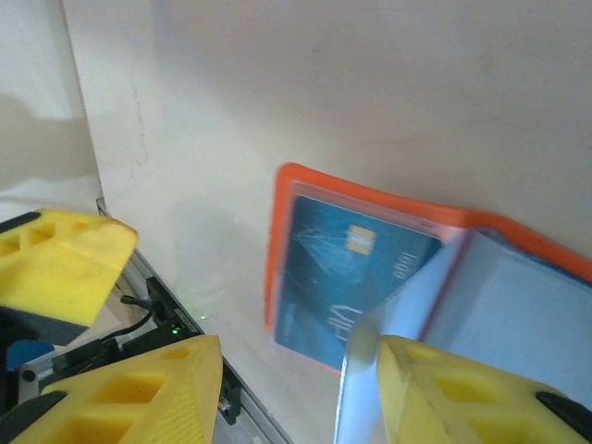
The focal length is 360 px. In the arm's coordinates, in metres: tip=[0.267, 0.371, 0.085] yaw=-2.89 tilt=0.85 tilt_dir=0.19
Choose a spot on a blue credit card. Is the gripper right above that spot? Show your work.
Blue credit card: pixel (350, 258)
Spot straight below the gripper: (414, 278)
Offset right in the picture: about -0.021 m
Offset up in the picture: about 0.001 m
Picture right, in the arm's axes = (cos(yaw), sin(yaw)) = (cos(-2.89), sin(-2.89)) = (-0.969, -0.249)
Picture up, in the arm's axes = (-sin(yaw), cos(yaw)) = (0.249, -0.969)
Move = offset right * picture right + offset up * picture up = -0.021 * (-0.969, -0.249) + 0.001 * (0.249, -0.969) = (0.021, 0.004) m
Target = tip + move = (0.267, 0.371) + (0.021, 0.004) = (0.288, 0.375) m
Length of the move = sqrt(0.021^2 + 0.004^2) = 0.021 m
Lined up (within 0.02 m)? 0.021 >= 0.02, so no
